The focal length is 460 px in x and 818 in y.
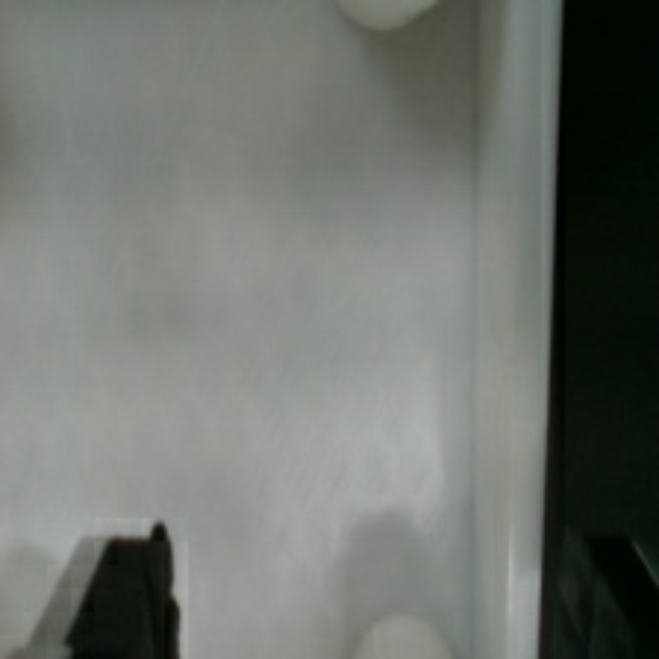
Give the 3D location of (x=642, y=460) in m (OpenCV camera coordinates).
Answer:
(0.079, 0.020, 0.120)

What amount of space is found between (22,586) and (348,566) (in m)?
0.089

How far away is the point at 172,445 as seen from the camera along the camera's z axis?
119 millimetres

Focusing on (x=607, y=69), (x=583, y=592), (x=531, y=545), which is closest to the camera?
(x=583, y=592)

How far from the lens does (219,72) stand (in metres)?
0.104

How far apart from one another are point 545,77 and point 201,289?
0.084 metres

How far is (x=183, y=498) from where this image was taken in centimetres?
12.2

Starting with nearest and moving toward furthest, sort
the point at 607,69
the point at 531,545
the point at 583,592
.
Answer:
the point at 583,592 < the point at 607,69 < the point at 531,545

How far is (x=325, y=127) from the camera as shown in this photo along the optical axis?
106 mm

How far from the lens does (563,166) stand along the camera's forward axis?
0.107m

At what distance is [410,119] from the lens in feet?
0.346

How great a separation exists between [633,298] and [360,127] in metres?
0.070

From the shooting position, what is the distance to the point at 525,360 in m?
0.115

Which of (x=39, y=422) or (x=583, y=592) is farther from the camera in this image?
(x=39, y=422)

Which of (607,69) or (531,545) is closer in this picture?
(607,69)

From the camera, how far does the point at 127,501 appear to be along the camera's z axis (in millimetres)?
122

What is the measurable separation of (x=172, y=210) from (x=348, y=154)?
42 mm

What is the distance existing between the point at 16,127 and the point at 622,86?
0.450 feet

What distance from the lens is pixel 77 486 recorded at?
0.121 m

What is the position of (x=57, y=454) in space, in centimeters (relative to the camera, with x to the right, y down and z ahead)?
(-7.1, 1.9, 11.9)

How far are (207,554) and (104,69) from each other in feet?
0.235

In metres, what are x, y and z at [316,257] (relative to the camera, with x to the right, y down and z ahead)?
(-0.004, -0.009, 0.111)

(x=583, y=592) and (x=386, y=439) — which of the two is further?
(x=386, y=439)
